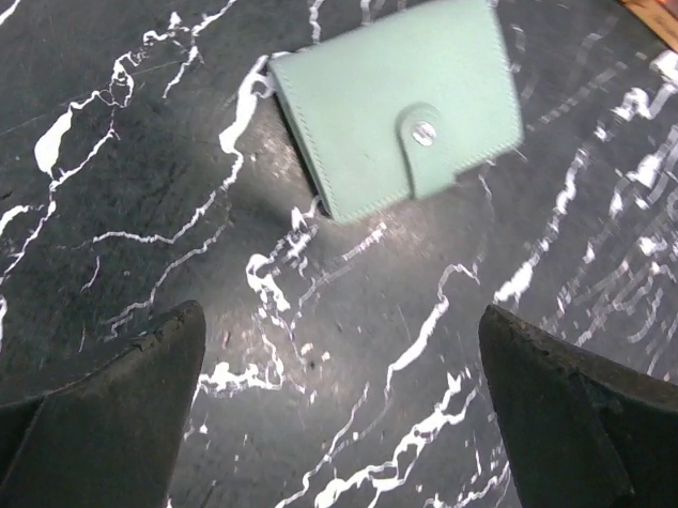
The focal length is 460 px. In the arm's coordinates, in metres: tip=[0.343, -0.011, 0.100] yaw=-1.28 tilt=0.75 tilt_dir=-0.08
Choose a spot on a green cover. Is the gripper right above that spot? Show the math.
Green cover: pixel (411, 74)
Where the gripper would land: (289, 261)
Gap right in the picture ≈ 0.052 m
Gap up in the picture ≈ 0.086 m
Picture right, in the arm's axes = (cos(yaw), sin(yaw)) = (cos(-1.28), sin(-1.28)) = (0.287, -0.958)
Picture up, in the arm's axes = (-sin(yaw), cos(yaw)) = (0.958, 0.287)
Move = gap right · picture right + gap up · picture up = 0.052 · (0.287, -0.958) + 0.086 · (0.958, 0.287) = (0.097, -0.025) m
Goal = tip + move = (0.343, -0.011) + (0.097, -0.025) = (0.440, -0.036) m
Distance to move = √(0.097² + (-0.025)²) = 0.100 m
Lined up (within 0.02 m)? 0.100 ≥ 0.02, so no
